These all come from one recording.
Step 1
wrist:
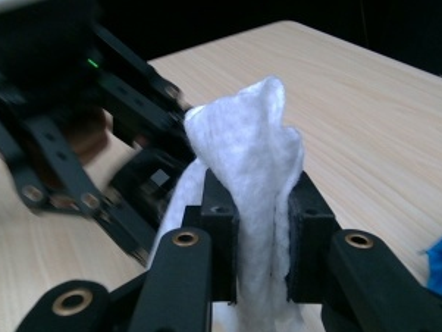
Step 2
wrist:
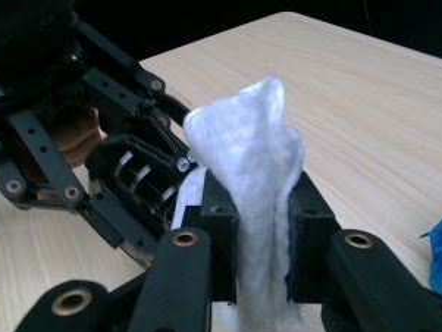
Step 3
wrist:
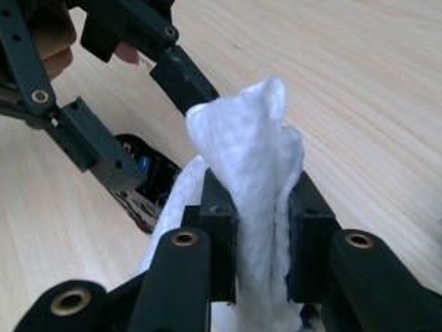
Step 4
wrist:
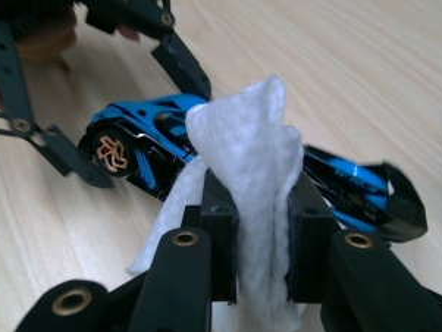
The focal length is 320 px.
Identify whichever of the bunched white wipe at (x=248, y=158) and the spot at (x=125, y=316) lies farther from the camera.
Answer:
The bunched white wipe at (x=248, y=158)
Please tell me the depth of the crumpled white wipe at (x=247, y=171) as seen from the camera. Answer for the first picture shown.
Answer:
~3.3 inches
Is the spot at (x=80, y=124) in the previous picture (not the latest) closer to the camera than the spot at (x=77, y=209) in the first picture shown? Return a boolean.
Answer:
True
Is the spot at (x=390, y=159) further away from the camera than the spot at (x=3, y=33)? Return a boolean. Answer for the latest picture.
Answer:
True
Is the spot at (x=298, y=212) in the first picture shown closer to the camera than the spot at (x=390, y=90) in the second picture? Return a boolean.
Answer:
True
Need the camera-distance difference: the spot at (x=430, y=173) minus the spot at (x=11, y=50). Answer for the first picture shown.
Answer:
~7.3 inches
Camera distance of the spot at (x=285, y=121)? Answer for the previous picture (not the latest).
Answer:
~9.7 inches
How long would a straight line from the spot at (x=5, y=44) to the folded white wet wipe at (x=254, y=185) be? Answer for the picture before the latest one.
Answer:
~4.1 inches
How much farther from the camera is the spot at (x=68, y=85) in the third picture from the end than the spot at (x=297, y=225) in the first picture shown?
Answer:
3.1 inches
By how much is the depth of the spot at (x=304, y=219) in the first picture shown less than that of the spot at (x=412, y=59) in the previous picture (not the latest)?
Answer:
7.8 inches
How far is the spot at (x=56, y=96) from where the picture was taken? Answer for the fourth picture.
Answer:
~8.4 inches
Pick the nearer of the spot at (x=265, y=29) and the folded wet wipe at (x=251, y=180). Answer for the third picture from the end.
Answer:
The folded wet wipe at (x=251, y=180)
